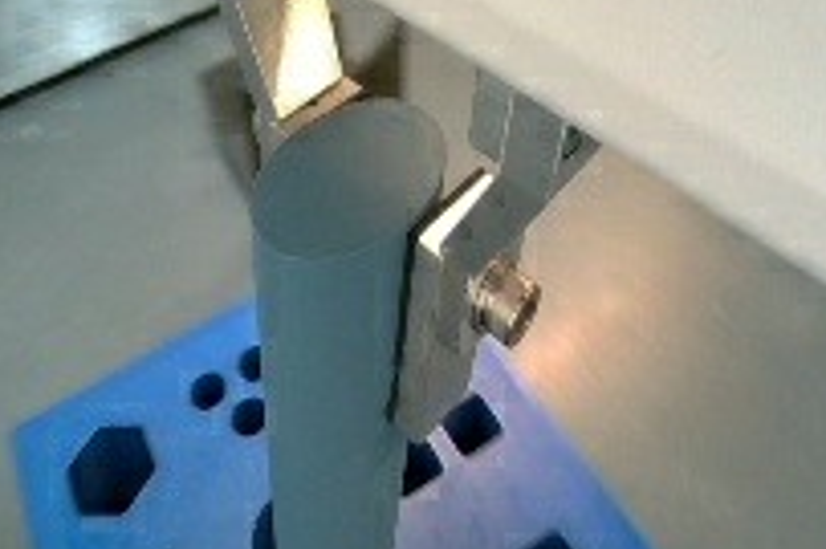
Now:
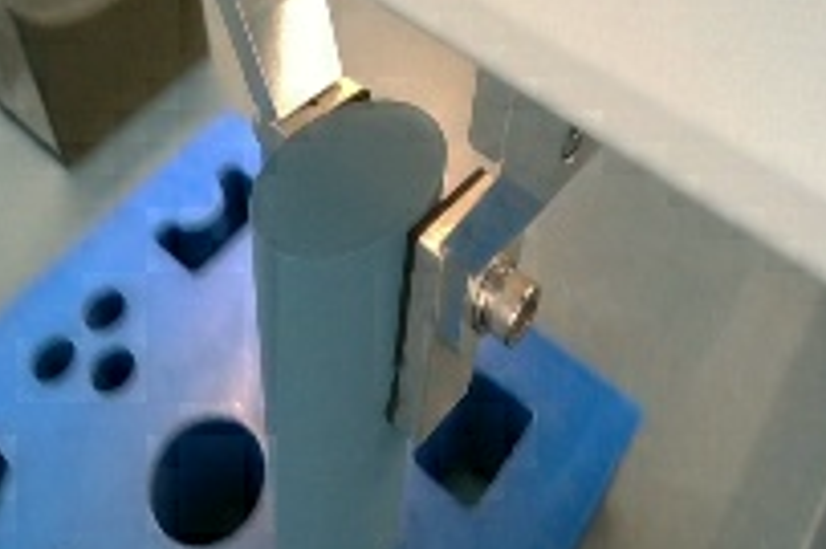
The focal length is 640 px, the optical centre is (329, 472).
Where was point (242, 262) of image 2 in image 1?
hidden
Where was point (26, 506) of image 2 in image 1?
[160, 505]
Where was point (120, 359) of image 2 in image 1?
[257, 409]
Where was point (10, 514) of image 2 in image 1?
[147, 507]
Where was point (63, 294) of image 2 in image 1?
[226, 339]
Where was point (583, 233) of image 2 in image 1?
[719, 426]
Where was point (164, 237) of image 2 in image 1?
hidden
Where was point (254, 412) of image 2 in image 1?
hidden
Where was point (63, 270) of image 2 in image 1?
[231, 318]
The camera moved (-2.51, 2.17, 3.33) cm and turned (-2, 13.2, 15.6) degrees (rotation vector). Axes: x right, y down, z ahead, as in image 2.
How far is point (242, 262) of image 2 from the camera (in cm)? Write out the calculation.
Match in image 1: hidden, so can't triangulate
Estimated depth ≈ 28.2 cm
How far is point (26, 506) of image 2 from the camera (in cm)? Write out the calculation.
Match in image 1: (160, 505)
Lens distortion: small
With the camera's turn undone = (160, 505) rotated by (2, -13.2, -15.6) degrees = (6, 554)
Parallax in y = 554 - 506 = 48 px
Pixels from centre = 554 - 472 = 82 px
Depth = (focal length * move down - pixels from centre * move ahead) / parallax = (640 * 2.17 - 82 * 3.33) / 48 = (1388.8 - 273.06) / 48 = 1115.74 / 48 = 23.2 cm
